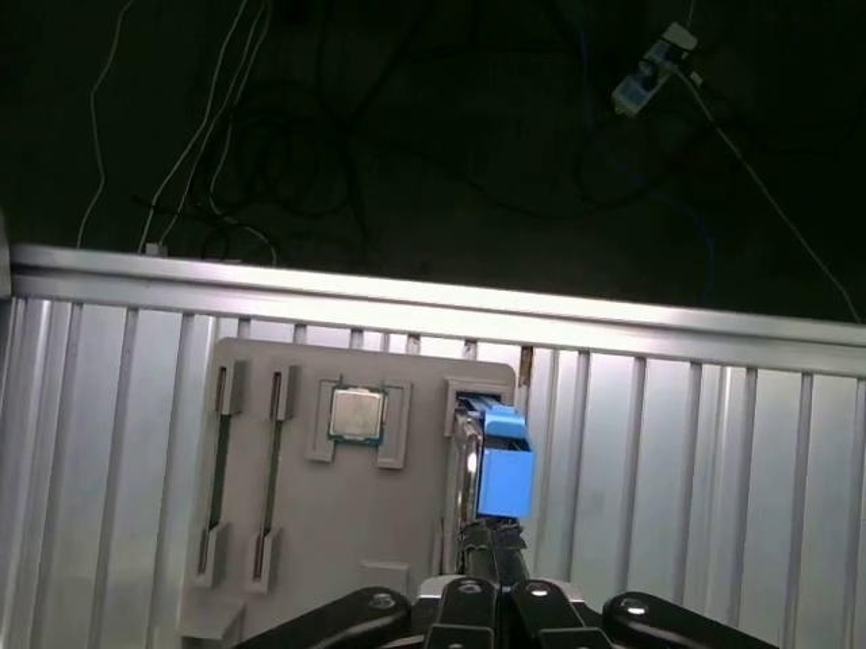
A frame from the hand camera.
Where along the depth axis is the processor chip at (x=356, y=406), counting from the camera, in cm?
About 35.2 centimetres.

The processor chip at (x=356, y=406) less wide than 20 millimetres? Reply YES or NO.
NO.

